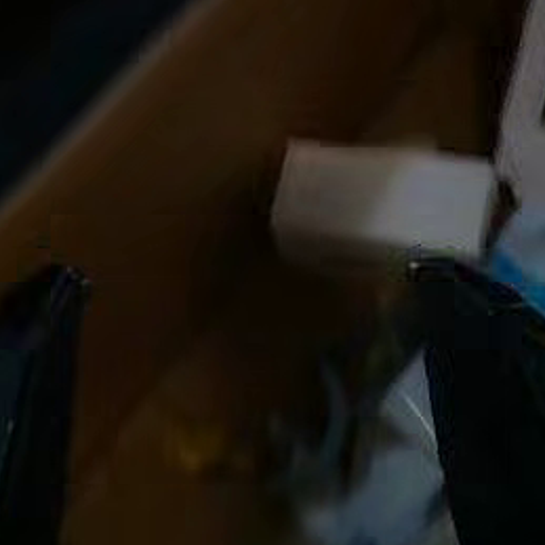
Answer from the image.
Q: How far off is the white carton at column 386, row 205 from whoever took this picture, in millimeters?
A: 363 millimeters
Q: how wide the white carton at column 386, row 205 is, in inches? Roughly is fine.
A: 2 inches
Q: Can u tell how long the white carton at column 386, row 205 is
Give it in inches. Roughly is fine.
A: 4 inches
